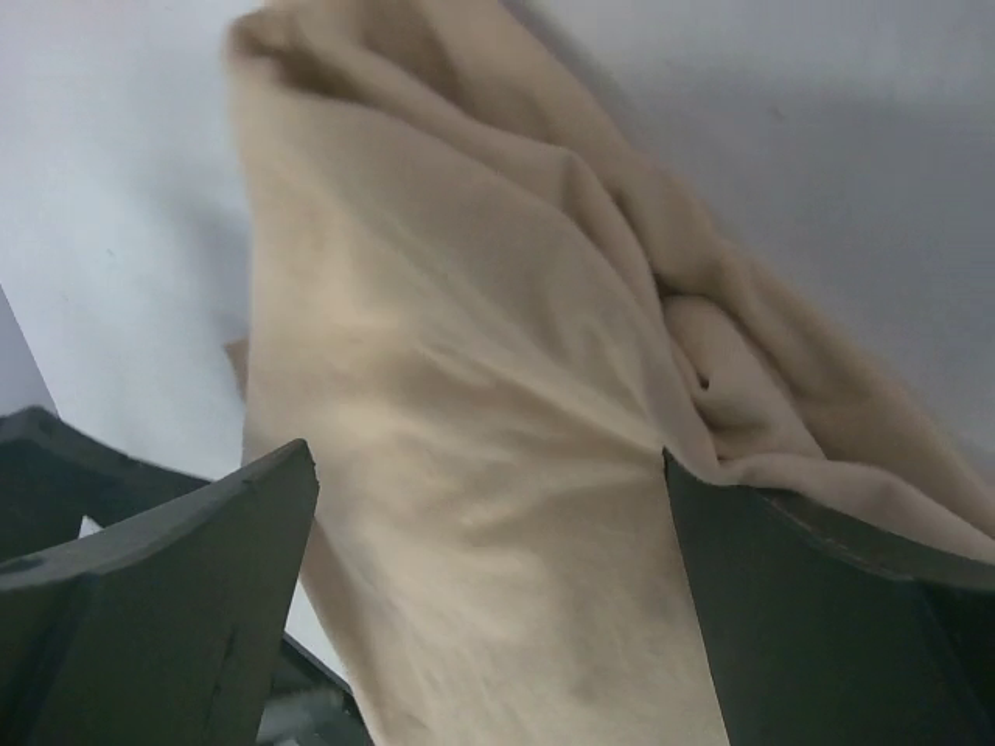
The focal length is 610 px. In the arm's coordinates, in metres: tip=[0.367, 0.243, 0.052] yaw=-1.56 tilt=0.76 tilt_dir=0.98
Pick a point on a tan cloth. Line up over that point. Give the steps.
Tan cloth: pixel (471, 348)
Spot straight below the gripper: (538, 420)
Offset right in the image: about -0.021 m
Offset up in the image: about 0.016 m
Image right, in the arm's axes = (cos(yaw), sin(yaw)) = (cos(-1.56), sin(-1.56)) = (0.011, -1.000)
Image up, in the arm's axes = (-sin(yaw), cos(yaw)) = (1.000, 0.011)
Move = offset right * image right + offset up * image up = -0.021 * (0.011, -1.000) + 0.016 * (1.000, 0.011) = (0.016, 0.021) m
Target = tip + move = (0.367, 0.243) + (0.016, 0.021) = (0.383, 0.264) m
Distance to move = sqrt(0.016^2 + 0.021^2) = 0.026 m
Lined up before moving (within 0.02 m)? 0.026 >= 0.02, so no
